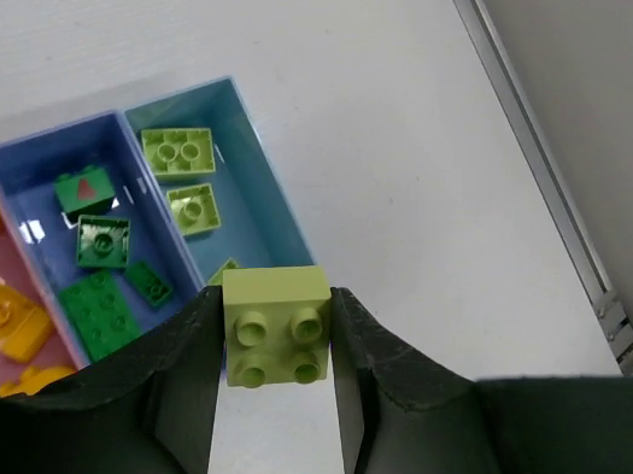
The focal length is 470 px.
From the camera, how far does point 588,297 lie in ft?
1.75

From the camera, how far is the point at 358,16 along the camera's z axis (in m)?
0.43

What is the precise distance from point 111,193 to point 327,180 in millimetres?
176

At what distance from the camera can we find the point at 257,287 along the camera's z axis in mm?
134

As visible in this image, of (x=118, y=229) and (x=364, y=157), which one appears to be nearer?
(x=118, y=229)

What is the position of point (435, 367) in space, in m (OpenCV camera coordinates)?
(0.021, 0.023, 0.084)

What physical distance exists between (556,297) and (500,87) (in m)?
0.23

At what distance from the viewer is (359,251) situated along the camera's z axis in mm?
403

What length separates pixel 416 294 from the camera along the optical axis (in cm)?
42.4

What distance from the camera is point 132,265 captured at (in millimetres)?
310

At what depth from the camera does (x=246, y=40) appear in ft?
1.25

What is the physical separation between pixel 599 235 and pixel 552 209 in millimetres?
81

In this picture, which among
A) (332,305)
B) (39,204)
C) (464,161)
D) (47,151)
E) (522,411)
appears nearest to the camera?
(522,411)

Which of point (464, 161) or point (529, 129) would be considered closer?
point (464, 161)

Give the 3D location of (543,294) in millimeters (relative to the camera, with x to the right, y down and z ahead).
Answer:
(233, 60, 493)

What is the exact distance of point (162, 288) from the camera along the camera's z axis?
0.32 metres

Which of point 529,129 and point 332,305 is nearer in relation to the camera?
point 332,305

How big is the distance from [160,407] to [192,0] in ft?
1.20

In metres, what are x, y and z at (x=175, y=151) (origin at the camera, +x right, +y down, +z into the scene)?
(-0.097, -0.058, 0.319)

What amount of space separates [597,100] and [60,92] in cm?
50.2

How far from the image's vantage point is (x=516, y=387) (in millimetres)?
34

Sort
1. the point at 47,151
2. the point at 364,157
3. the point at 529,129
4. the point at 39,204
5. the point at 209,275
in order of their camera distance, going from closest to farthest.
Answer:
1. the point at 47,151
2. the point at 39,204
3. the point at 209,275
4. the point at 364,157
5. the point at 529,129

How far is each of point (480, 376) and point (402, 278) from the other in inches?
4.96
